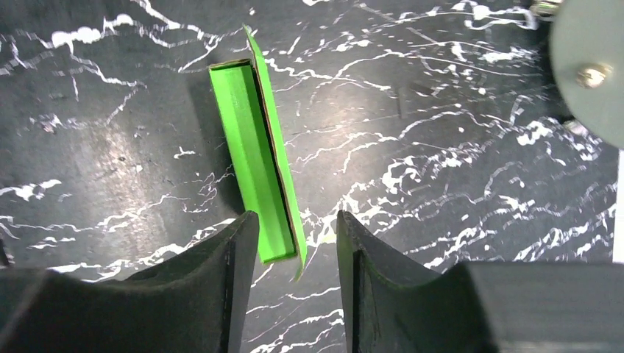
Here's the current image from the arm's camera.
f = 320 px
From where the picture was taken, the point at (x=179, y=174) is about 25.5 cm away.
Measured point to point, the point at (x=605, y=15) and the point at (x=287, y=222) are 34.2 cm apart.
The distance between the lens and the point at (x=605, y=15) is 28.7 cm.
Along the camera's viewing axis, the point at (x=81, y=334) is 3.9 cm out.
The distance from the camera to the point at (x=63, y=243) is 23.5 cm.
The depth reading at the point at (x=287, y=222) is 20.3 cm.
